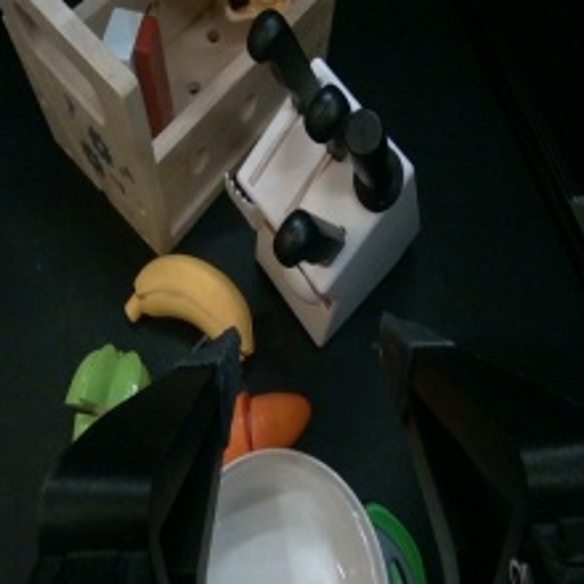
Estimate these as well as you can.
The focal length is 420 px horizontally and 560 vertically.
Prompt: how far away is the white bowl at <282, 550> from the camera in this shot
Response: 24.4 centimeters.

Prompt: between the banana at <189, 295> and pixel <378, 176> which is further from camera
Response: The banana at <189, 295>.

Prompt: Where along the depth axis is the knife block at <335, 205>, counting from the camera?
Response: 20.9 centimeters.

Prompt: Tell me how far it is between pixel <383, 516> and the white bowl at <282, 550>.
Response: 6.5 centimeters.

